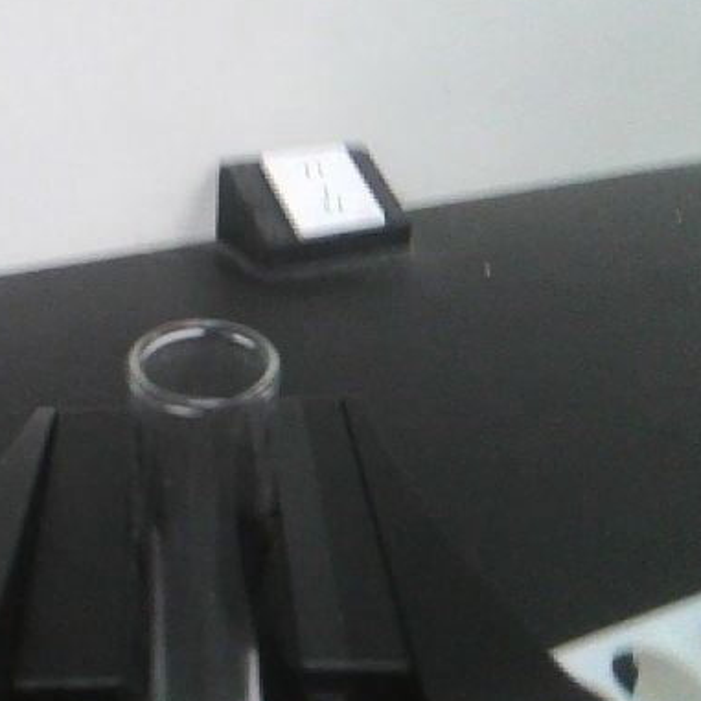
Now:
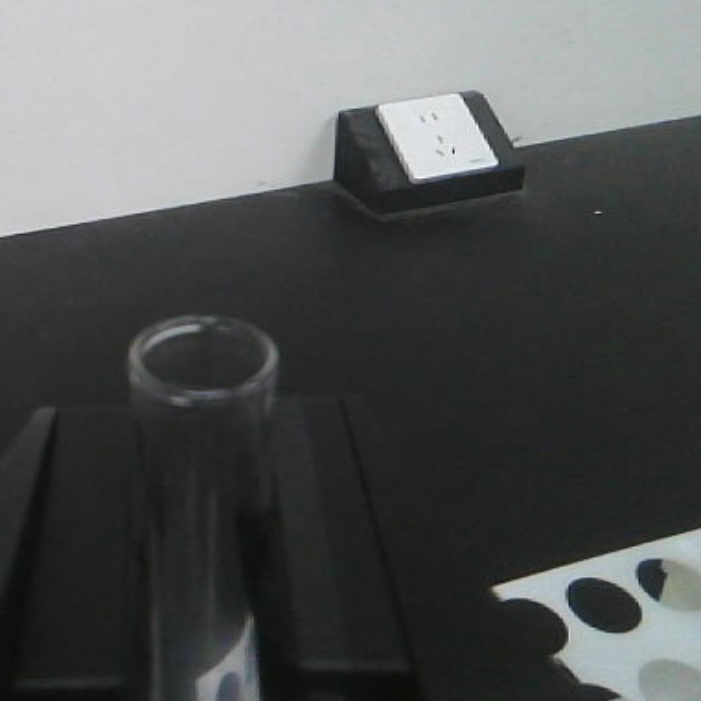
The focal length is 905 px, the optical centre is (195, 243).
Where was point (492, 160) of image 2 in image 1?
[379, 219]
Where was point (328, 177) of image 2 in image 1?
[210, 233]
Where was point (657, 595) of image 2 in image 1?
[639, 692]
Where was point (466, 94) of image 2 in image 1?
[352, 148]
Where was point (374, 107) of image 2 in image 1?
[258, 160]
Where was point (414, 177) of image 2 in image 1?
[302, 234]
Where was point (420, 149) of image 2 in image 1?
[307, 205]
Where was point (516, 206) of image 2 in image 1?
[405, 265]
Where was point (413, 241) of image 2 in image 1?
[301, 300]
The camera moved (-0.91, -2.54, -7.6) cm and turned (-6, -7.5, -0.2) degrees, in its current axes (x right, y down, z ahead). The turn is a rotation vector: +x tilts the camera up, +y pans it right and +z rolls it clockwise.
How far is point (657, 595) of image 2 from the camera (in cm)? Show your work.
Same point in image 1: (639, 692)
Lens distortion: small
With the camera's turn undone = (639, 692) rotated by (6, 7.5, 0.2) degrees = (770, 610)
Disparity in x = 770 - 657 = 113 px
Pixels from centre = 770 - 195 = 575 px
Depth = (focal length × move right - pixels from centre × move ahead) / disparity = (905 × (-0.91) - 575 × (-7.6)) / 113 = (-823.55 - (-4370)) / 113 = 3546.45 / 113 = 31.4 cm
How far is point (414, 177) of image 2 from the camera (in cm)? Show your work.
Same point in image 1: (302, 234)
Lens distortion: small
With the camera's turn undone = (302, 234) rotated by (6, 7.5, 0.2) degrees = (426, 138)
Disparity in y = 138 - 177 = -39 px
Pixels from centre = 138 - 243 = -105 px
Depth = (focal length × move down - pixels from centre × move ahead) / disparity = (905 × (-2.54) - (-105) × (-7.6)) / (-39) = (-2298.7 - 798) / (-39) = -3096.7 / (-39) = 79.4 cm
